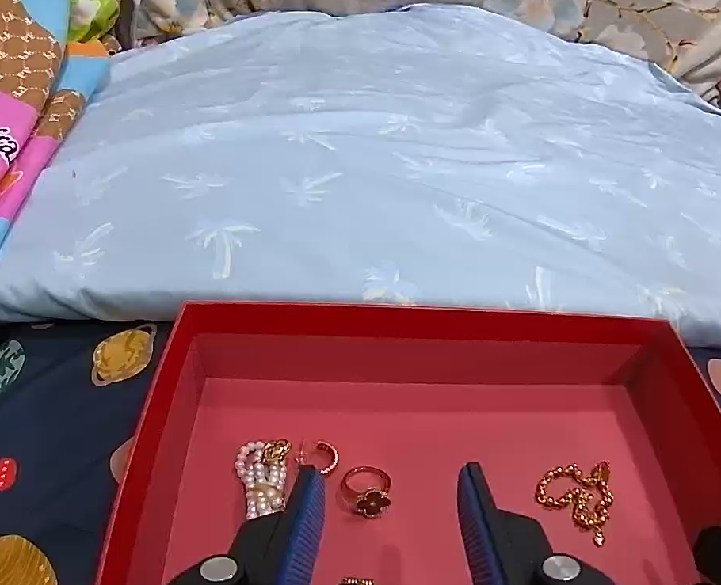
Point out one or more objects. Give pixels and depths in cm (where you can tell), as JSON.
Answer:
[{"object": "small gold hoop earring", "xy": [324, 455]}, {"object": "red tray", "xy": [126, 493], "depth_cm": 13.6}, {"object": "dark red flower", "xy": [371, 499], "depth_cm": 18.4}, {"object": "navy planet-print sheet", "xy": [15, 517], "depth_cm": 16.4}, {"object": "pearl bracelet", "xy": [254, 485]}]

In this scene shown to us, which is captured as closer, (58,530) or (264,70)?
(58,530)

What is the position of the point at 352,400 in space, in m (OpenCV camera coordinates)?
(-0.004, 0.050, 0.224)

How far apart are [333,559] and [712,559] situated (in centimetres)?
13.6

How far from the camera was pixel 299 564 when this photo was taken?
8.5 cm

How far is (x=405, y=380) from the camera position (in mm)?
230

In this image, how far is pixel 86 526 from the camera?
0.167 m

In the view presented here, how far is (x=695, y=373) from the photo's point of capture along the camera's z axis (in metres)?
0.188

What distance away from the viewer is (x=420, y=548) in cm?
17.1

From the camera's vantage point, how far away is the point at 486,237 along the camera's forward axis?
0.290 meters

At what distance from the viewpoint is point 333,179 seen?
0.335 meters

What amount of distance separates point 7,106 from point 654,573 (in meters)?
0.555

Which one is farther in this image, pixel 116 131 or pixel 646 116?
pixel 646 116

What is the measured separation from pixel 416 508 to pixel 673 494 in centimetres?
12.9

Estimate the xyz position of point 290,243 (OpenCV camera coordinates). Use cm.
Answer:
(-3.9, -2.8, 27.1)

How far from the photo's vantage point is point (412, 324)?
0.215 metres

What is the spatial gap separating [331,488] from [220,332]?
0.278 feet

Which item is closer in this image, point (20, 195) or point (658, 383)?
point (658, 383)
